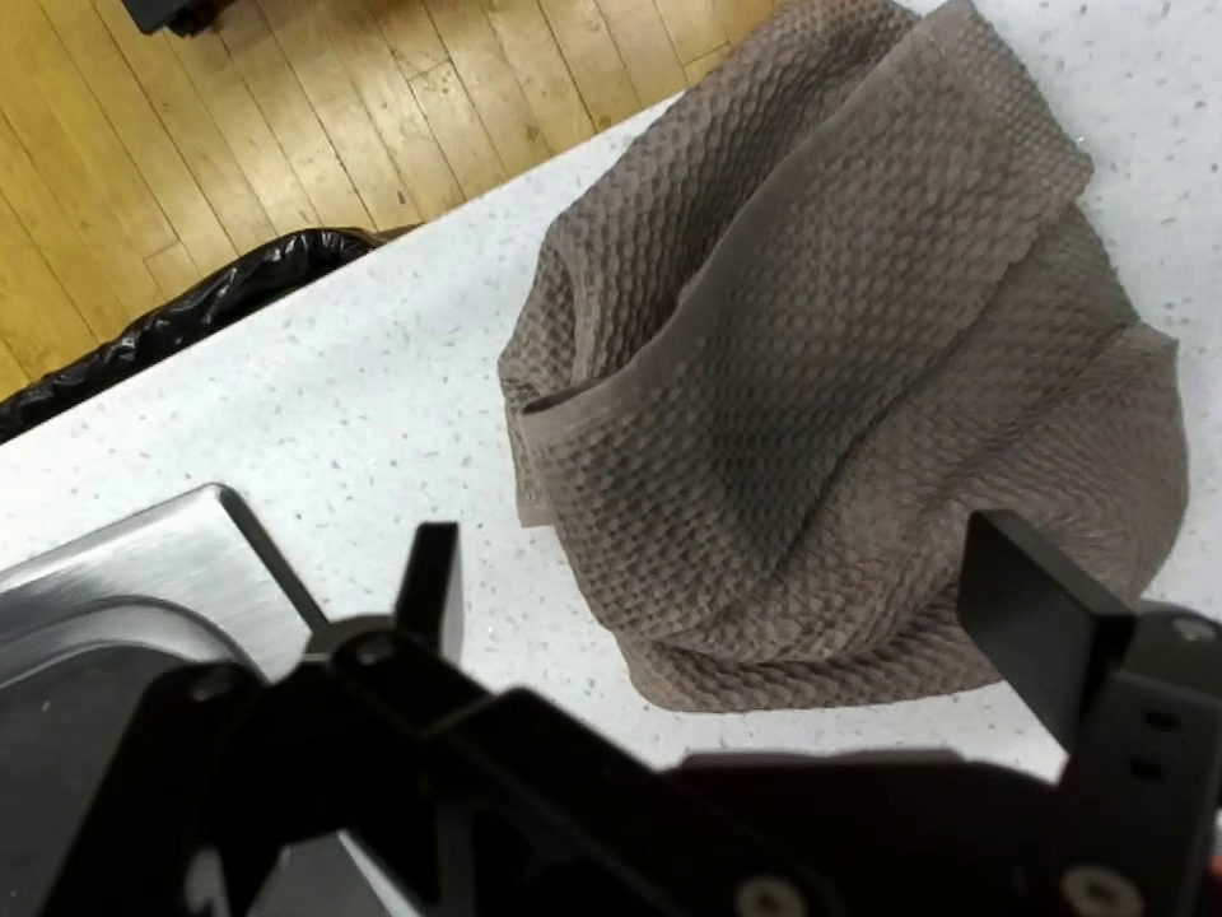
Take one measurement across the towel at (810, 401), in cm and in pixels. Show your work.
Physical size: about 16.5 cm
Edges: (570, 564), (1083, 218)
Apparent size = sqrt((1083 - 570)^2 + (564 - 218)^2) = 619 px
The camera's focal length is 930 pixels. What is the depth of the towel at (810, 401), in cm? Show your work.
Depth = focal length * physical size / apparent size = 930 * 16.5 / 619 = 24.8 cm
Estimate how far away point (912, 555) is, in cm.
23.3
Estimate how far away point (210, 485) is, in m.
0.316
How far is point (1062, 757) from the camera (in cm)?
32.4
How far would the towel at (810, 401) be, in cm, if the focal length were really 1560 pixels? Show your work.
Depth = focal length * physical size / apparent size = 1560 * 16.5 / 619 = 41.6 cm
